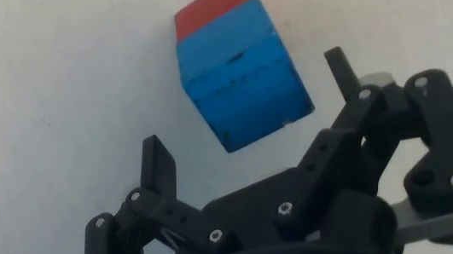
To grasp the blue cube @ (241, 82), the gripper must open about 4.9 cm.
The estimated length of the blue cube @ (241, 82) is 7.0 cm.
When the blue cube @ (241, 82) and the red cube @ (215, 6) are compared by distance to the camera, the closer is the blue cube.
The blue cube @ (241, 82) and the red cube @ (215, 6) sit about 7.0 cm from each other.
